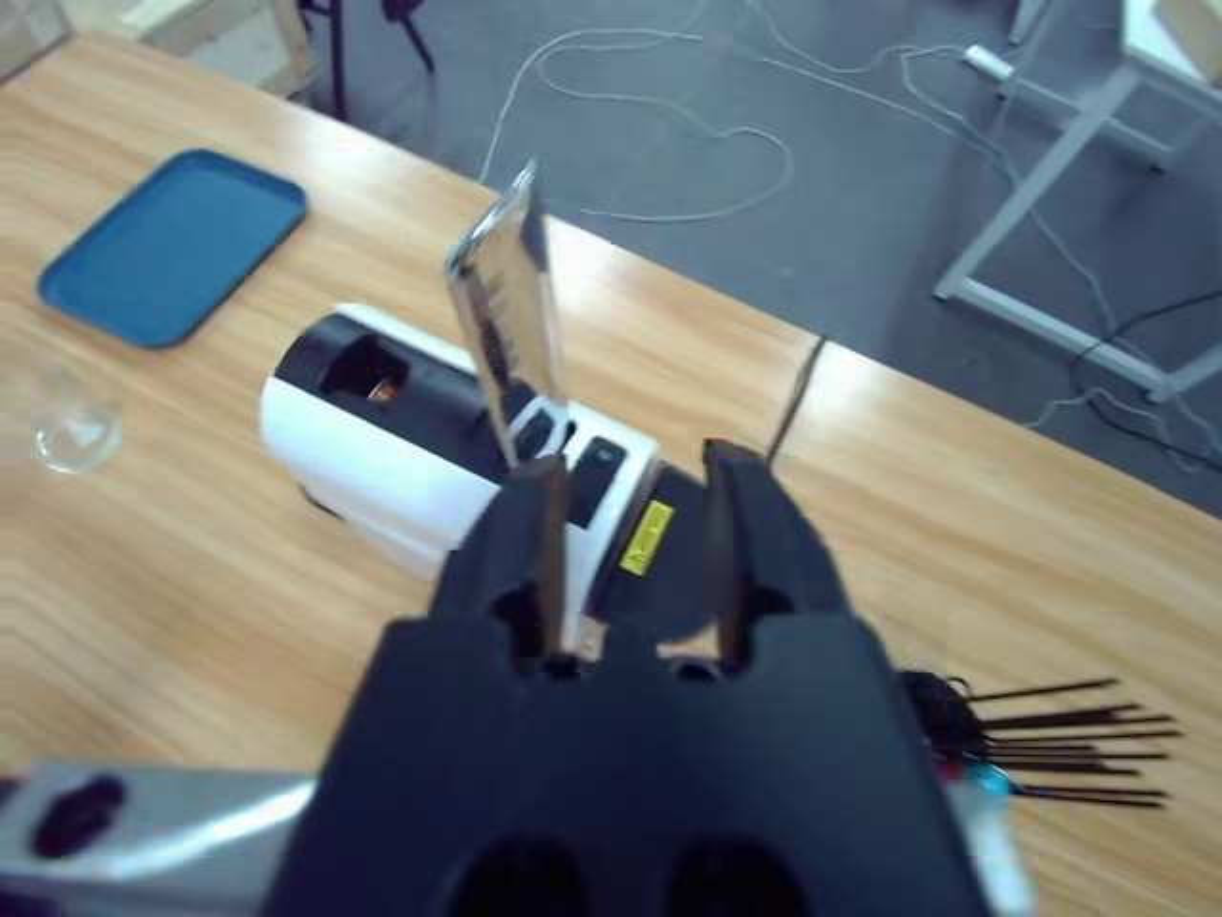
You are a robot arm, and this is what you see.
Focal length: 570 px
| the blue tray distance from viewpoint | 55.1cm |
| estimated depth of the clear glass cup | 47.9cm |
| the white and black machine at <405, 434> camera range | 28.1cm |
